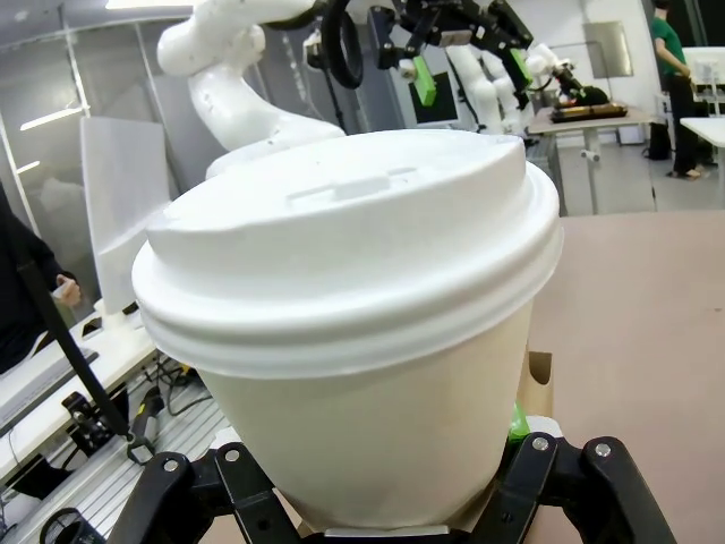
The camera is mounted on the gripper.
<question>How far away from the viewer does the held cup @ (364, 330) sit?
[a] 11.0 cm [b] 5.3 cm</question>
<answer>[b]</answer>
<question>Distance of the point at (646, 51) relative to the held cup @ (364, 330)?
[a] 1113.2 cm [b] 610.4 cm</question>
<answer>[b]</answer>
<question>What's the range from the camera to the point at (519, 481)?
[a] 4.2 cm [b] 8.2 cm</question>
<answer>[b]</answer>
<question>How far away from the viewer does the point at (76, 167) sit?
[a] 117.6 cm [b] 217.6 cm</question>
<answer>[b]</answer>
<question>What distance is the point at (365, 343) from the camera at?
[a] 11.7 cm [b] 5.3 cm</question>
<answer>[b]</answer>
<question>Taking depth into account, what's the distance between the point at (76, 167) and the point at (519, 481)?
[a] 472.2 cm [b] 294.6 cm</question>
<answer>[b]</answer>
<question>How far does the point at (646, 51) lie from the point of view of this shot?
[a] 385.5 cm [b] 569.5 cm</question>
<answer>[a]</answer>
